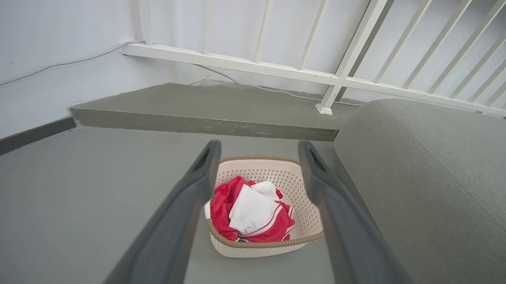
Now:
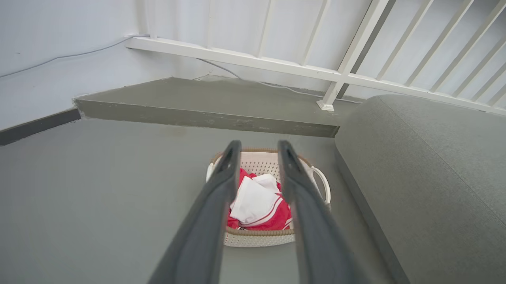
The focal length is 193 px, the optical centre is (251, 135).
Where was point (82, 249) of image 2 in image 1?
[78, 263]
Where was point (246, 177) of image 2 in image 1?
[244, 185]
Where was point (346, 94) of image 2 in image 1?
[344, 96]
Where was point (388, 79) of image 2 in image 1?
[386, 81]
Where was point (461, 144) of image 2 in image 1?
[462, 150]
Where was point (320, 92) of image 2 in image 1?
[318, 95]
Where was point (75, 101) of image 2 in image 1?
[70, 109]
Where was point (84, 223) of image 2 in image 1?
[79, 236]
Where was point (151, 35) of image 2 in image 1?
[146, 42]
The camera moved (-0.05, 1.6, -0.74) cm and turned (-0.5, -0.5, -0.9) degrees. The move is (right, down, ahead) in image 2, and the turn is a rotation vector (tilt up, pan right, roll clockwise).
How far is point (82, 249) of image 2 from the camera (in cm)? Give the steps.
Match in image 1: (78, 263)
Lens distortion: too large to triangulate
Estimated depth ≈ 39.4 cm
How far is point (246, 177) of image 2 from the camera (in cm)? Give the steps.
Match in image 1: (244, 185)
Lens distortion: small
Corrected for the turn = (244, 185) rotated by (0.5, 0.5, 0.9) degrees = (245, 183)
Parallax in y = 183 - 177 = 6 px, too small to triangulate
Estimated depth ≈ 51.9 cm
